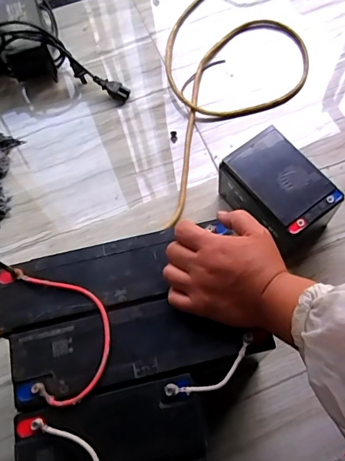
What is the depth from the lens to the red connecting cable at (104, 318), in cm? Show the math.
Edges: (56, 281), (74, 405)
True size parallel to the image plane: about 12.9 cm
Size in pixels = sqrt((74 - 56)^2 + (405 - 281)^2) = 125 px
Focal length: about 420 px
Distance from the camera = focal length * true size / size in pixels = 420 * 12.9 / 125 = 43.3 cm
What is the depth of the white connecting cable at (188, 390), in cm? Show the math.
Edges: (166, 396), (252, 340)
True size parallel to the image plane: about 10.2 cm
Size in pixels = sqrt((252 - 166)^2 + (396 - 340)^2) = 103 px
Distance from the camera = focal length * true size / size in pixels = 420 * 10.2 / 103 = 41.6 cm
